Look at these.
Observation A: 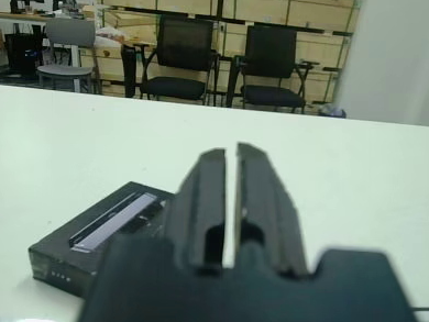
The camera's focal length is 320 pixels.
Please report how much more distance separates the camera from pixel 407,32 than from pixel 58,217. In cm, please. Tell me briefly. Estimated 171 centimeters.
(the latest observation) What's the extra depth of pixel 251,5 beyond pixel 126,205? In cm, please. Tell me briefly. Around 187 centimeters deeper.
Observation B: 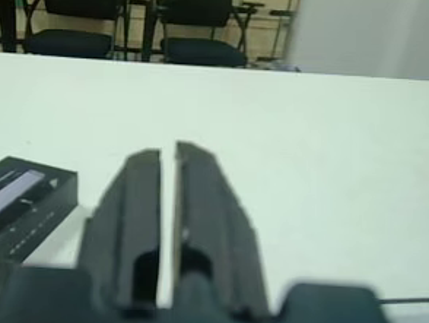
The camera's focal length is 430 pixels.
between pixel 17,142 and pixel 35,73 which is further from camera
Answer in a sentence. That would be pixel 35,73.
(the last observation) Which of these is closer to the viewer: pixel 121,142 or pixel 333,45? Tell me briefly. Pixel 121,142, I think.
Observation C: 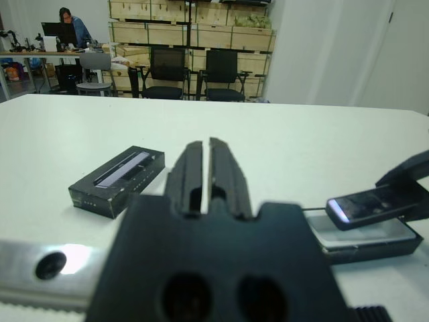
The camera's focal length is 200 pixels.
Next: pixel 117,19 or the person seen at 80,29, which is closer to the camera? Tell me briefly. Pixel 117,19, by the look of it.
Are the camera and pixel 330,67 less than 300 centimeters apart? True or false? True.
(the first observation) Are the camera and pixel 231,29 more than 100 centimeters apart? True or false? True.
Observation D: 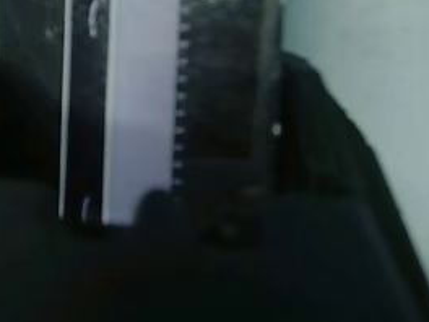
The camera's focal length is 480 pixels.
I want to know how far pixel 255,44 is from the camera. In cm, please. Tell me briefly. Approximately 8 centimeters.
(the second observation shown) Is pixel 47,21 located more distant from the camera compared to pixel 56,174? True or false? True.
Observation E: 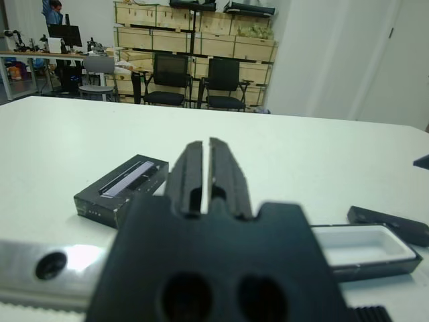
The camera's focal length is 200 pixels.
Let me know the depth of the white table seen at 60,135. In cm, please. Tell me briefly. 39 centimeters or so.
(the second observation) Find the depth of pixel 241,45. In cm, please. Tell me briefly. Depth: 227 centimeters.
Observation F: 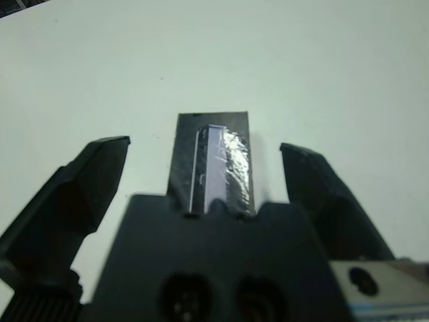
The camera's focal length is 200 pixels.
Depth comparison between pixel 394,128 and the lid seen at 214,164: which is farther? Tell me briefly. Pixel 394,128.
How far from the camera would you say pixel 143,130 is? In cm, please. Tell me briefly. Close to 18 centimeters.
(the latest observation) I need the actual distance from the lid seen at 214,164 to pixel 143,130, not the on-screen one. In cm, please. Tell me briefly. Approximately 9 centimeters.
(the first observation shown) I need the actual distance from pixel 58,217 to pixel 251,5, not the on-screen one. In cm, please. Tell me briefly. approx 215 centimeters
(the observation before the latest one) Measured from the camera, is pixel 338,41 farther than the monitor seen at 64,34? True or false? False.
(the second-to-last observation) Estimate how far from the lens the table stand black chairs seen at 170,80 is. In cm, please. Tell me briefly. About 202 centimeters.
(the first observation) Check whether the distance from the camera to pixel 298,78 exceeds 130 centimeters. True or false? True.
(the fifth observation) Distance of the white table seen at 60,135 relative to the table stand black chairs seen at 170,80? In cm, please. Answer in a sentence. It's about 182 centimeters.
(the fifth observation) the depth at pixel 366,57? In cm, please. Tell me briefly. Somewhere near 174 centimeters.
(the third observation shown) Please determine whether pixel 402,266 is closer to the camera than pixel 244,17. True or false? True.
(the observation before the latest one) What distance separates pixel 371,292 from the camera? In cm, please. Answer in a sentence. It's roughly 16 centimeters from the lens.
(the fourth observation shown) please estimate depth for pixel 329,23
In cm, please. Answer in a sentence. I'd estimate 17 centimeters.
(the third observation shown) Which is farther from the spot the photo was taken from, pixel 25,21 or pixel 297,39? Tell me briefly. Farther: pixel 25,21
